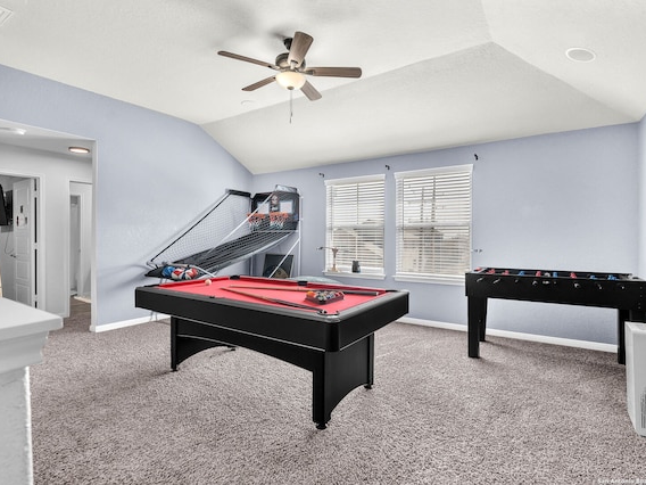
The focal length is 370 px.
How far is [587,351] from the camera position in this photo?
3.81 metres

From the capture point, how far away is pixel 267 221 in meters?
6.39

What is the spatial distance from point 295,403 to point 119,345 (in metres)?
2.47

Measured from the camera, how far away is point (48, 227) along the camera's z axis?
550cm

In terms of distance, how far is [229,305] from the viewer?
236 cm

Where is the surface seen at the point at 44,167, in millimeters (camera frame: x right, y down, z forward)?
(-3980, -1068, 5390)

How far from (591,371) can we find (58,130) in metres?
6.01

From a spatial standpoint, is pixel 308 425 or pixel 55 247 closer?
pixel 308 425

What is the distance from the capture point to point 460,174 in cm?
478

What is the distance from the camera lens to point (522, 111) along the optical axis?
391 cm

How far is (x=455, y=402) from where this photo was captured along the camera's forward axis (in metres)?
2.63

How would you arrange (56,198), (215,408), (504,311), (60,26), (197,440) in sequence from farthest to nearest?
(56,198) → (504,311) → (60,26) → (215,408) → (197,440)

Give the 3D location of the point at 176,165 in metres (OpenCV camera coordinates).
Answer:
(-2.15, -1.13, 5.51)

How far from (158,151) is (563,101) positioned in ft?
16.4

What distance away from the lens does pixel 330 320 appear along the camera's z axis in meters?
1.94

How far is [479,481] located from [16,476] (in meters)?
1.92

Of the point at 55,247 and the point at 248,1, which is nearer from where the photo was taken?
the point at 248,1

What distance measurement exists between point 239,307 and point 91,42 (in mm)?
2912

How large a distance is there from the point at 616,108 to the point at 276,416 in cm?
415

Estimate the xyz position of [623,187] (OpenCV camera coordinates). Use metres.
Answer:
(3.11, -0.57, 3.75)

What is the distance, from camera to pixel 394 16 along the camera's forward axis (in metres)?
2.82

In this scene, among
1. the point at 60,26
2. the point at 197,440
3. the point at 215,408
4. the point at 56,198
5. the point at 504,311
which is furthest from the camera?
the point at 56,198
